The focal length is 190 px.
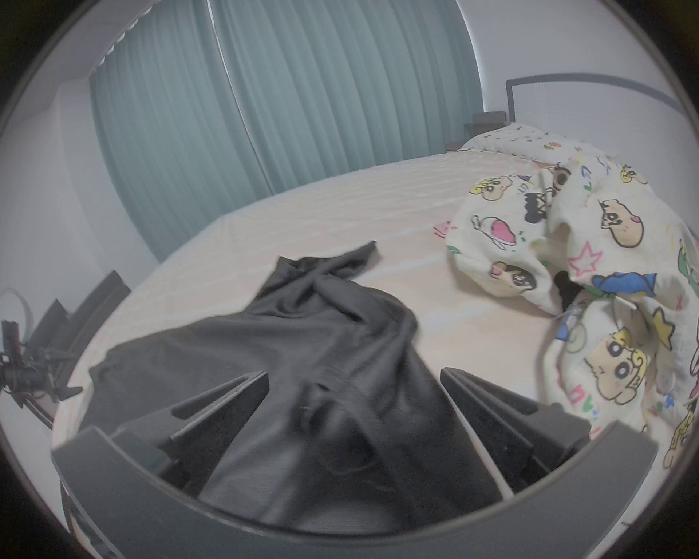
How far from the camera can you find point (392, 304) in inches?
5.57

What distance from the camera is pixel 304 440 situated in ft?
0.277

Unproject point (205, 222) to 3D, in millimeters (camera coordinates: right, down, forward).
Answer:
(-1276, -516, 1392)

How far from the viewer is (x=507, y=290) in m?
0.114

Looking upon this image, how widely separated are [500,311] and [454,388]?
0.089 m

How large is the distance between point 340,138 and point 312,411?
4.627 feet

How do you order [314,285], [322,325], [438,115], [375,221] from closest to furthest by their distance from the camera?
[322,325]
[314,285]
[375,221]
[438,115]

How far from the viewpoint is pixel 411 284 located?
17.7 cm

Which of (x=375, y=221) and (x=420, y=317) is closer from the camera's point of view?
(x=420, y=317)

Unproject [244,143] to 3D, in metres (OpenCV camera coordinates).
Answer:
(-0.730, -0.955, 1.032)

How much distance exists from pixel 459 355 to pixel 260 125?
152.9 centimetres

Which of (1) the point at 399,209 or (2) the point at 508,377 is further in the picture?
(1) the point at 399,209

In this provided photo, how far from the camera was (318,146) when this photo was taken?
1.094 meters

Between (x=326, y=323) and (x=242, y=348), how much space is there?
79 mm

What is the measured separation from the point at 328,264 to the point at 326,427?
0.143 m

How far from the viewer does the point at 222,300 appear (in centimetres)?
24.1

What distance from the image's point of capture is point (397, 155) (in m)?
1.156

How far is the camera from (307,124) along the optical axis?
0.998 metres

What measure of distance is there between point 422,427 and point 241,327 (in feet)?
0.545

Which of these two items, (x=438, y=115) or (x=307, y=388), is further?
(x=438, y=115)

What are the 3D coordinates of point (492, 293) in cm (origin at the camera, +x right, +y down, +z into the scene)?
(11.8, 1.1, 13.2)

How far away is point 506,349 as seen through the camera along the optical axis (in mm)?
103

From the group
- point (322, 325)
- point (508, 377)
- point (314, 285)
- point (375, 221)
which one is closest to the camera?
point (508, 377)
